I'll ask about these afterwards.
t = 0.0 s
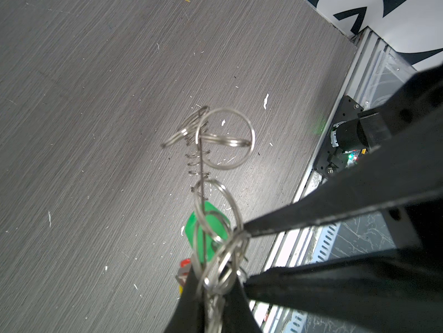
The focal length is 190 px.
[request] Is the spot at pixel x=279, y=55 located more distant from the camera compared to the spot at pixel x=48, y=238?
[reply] Yes
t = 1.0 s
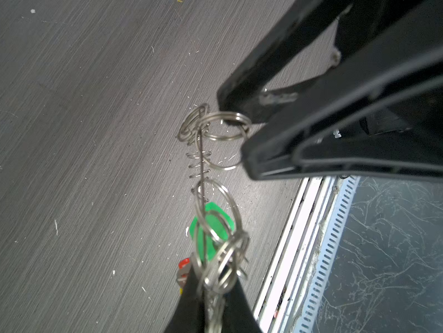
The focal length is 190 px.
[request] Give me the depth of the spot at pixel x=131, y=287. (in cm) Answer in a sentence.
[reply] The camera sees the spot at pixel x=131, y=287 at a depth of 31.6 centimeters.
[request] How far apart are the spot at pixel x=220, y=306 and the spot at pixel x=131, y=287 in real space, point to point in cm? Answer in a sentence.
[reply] The spot at pixel x=220, y=306 and the spot at pixel x=131, y=287 sit about 32.8 centimeters from each other.
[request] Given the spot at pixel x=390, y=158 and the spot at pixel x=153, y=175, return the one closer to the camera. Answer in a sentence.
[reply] Of the spot at pixel x=153, y=175 and the spot at pixel x=390, y=158, the one nearer the lens is the spot at pixel x=390, y=158.
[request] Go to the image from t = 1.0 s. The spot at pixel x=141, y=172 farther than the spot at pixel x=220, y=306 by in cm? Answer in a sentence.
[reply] The camera's distance to the spot at pixel x=141, y=172 is greater than its distance to the spot at pixel x=220, y=306 by 26.7 centimeters.
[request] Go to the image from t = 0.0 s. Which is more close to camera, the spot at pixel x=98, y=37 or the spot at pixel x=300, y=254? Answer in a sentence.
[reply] In the comparison between the spot at pixel x=98, y=37 and the spot at pixel x=300, y=254, the closer to the camera is the spot at pixel x=98, y=37.
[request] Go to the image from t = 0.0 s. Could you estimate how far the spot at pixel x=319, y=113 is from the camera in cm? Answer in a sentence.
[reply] The camera's distance to the spot at pixel x=319, y=113 comes out to 45.4 centimeters.
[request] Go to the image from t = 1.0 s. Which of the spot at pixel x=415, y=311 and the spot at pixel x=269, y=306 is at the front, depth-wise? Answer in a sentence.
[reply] Looking at the spot at pixel x=415, y=311 and the spot at pixel x=269, y=306, the camera sits closer to the spot at pixel x=269, y=306.
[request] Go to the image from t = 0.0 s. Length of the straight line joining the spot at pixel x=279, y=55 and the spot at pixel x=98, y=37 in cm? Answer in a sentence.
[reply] The spot at pixel x=279, y=55 and the spot at pixel x=98, y=37 are 37.9 centimeters apart.
